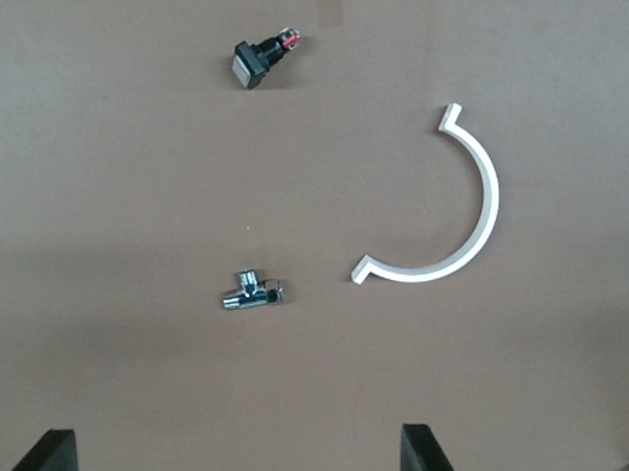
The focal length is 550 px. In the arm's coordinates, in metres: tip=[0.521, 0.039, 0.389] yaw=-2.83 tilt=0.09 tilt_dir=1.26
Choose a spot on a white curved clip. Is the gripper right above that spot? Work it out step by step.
White curved clip: pixel (449, 265)
Where the gripper would land: (287, 230)
Error right in the picture ≈ 0.157 m
Error up in the picture ≈ -0.034 m
Picture right, in the arm's axes = (cos(yaw), sin(yaw)) = (cos(-2.83), sin(-2.83)) = (-0.952, -0.307)
Picture up, in the arm's axes = (-sin(yaw), cos(yaw)) = (0.307, -0.952)
Move = error right × picture right + error up × picture up = 0.157 × (-0.952, -0.307) + (-0.034) × (0.307, -0.952) = (-0.160, -0.016) m
Target = tip + move = (0.521, 0.039) + (-0.160, -0.016) = (0.361, 0.023) m
Length of the move = √((-0.160)² + (-0.016)²) = 0.161 m
Lined up (within 0.02 m)? 0.161 ≥ 0.02, so no
